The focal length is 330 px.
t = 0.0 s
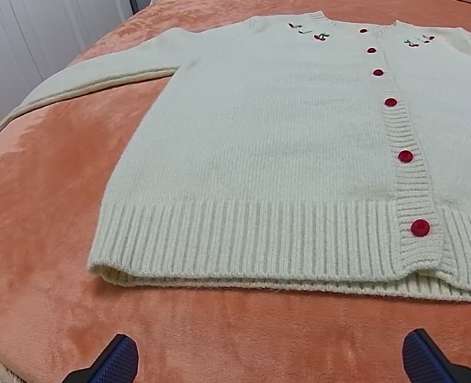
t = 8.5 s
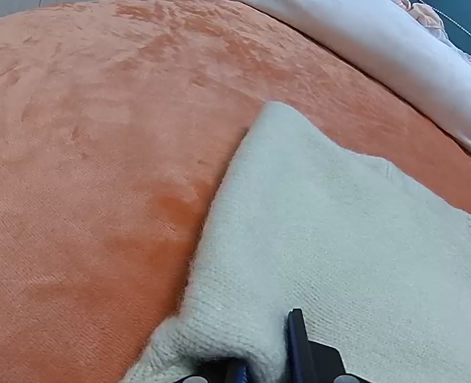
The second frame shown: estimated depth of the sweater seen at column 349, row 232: 0.162 m.
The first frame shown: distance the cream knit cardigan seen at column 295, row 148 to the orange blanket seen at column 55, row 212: 0.219 m.
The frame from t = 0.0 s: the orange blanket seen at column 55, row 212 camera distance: 0.268 m.
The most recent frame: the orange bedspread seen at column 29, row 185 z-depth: 0.114 m.
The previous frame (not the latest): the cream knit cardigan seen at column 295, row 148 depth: 0.266 m.
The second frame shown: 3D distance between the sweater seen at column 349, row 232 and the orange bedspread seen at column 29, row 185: 0.152 m.
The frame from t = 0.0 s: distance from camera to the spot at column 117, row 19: 1.564 m.
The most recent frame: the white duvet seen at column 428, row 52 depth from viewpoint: 0.570 m.
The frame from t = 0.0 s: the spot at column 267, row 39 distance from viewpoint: 0.460 m.
